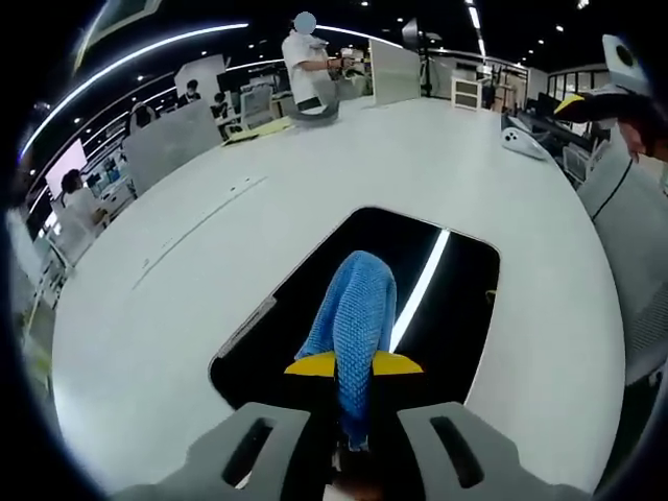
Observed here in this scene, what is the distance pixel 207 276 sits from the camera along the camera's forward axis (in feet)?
0.654

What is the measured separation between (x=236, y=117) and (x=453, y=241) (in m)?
3.212

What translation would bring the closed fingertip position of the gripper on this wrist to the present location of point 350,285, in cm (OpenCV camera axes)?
(0.5, -3.3, 0.5)

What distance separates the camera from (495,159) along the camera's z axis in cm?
35.4

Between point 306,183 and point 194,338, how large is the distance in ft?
0.835

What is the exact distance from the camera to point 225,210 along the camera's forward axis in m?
0.291

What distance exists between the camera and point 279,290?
6.74 inches

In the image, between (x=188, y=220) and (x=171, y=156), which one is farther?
(x=171, y=156)

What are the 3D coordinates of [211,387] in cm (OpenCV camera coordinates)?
(-10.0, 9.8, 11.8)

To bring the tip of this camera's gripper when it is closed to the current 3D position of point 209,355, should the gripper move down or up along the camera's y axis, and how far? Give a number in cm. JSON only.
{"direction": "down", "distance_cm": 2.9}

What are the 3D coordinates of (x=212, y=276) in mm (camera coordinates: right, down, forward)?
(-140, 22, 198)

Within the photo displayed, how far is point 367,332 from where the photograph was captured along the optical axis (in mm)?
101

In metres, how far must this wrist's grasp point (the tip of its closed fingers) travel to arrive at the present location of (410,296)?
0.062

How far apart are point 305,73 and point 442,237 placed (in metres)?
1.499

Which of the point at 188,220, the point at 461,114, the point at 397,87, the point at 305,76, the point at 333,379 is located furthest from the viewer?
the point at 305,76

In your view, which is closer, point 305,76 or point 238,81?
point 305,76

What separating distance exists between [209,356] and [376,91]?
3.672 ft

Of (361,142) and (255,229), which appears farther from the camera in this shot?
(361,142)

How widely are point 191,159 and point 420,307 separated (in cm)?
104.4

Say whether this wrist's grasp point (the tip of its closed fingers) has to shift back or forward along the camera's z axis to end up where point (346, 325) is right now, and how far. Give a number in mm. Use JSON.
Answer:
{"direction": "back", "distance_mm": 19}

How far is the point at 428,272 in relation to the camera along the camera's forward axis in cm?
17.0

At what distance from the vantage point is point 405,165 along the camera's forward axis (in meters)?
0.329

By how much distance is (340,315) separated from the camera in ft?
0.371

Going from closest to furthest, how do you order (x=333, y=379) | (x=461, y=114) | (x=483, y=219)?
1. (x=333, y=379)
2. (x=483, y=219)
3. (x=461, y=114)

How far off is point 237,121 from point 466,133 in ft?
9.282

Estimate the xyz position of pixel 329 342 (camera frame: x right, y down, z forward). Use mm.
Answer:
(-10, 48, 115)

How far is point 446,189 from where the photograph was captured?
0.880ft
